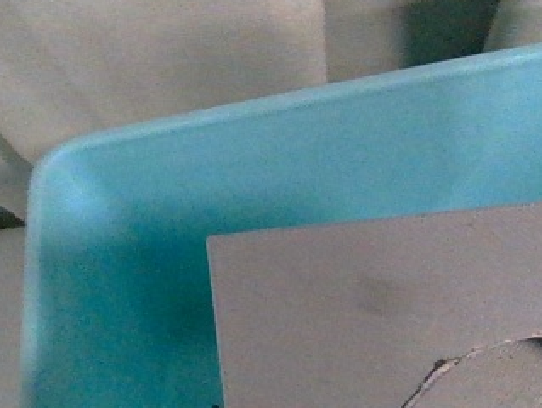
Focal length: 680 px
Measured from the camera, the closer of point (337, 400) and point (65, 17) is point (337, 400).
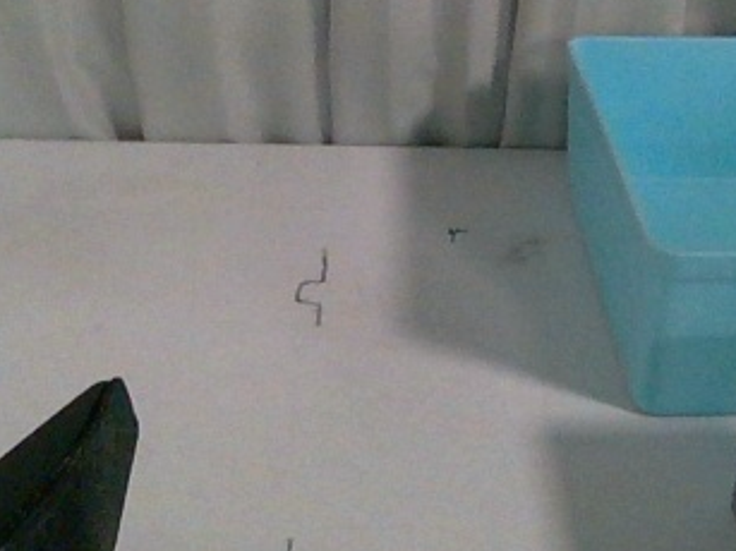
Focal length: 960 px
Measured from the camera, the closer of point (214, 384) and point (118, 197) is point (214, 384).
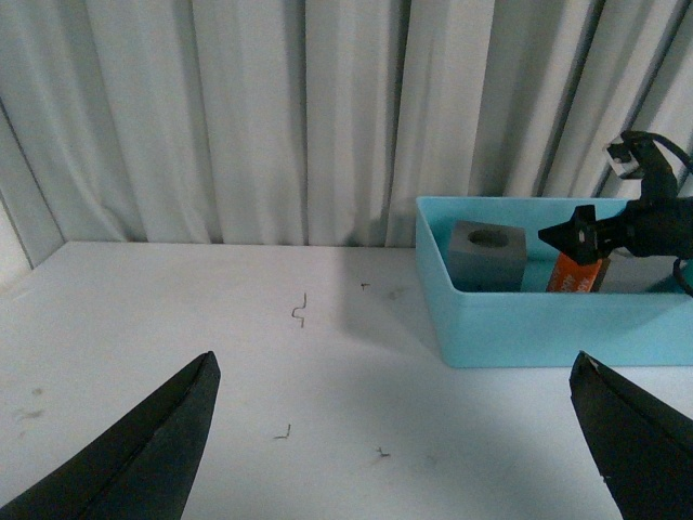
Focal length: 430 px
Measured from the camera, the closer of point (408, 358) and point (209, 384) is point (209, 384).
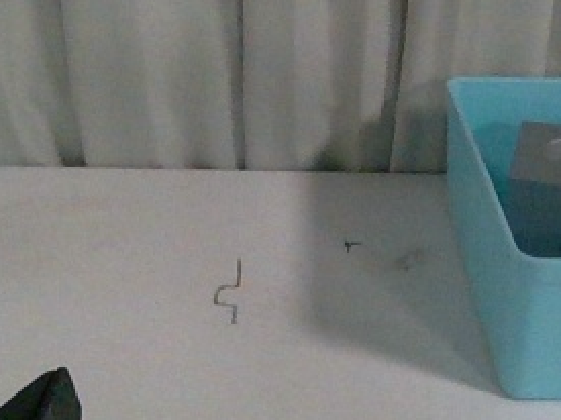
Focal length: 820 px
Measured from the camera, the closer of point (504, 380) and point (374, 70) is point (504, 380).
